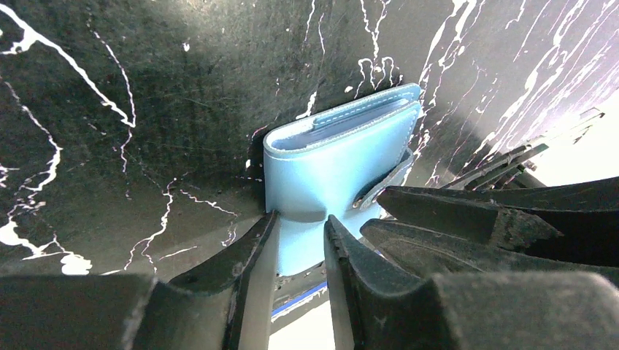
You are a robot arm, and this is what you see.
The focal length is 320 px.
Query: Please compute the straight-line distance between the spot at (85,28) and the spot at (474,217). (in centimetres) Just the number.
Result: 15.8
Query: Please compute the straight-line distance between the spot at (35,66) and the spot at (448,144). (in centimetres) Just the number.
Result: 23.5
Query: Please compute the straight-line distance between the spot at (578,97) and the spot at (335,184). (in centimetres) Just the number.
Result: 40.3
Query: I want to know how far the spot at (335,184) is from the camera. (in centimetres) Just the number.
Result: 13.7
